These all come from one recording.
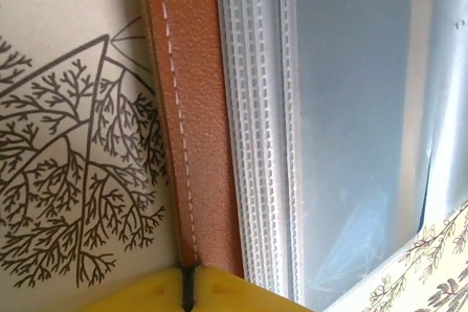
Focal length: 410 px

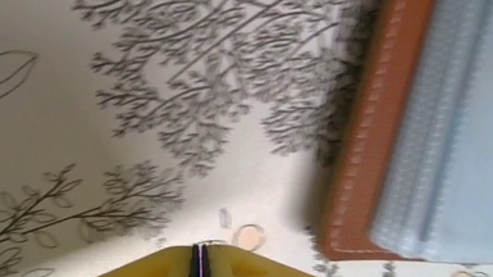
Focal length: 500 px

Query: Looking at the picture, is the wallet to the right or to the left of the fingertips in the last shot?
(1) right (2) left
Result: 1
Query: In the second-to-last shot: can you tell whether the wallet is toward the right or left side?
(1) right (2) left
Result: 1
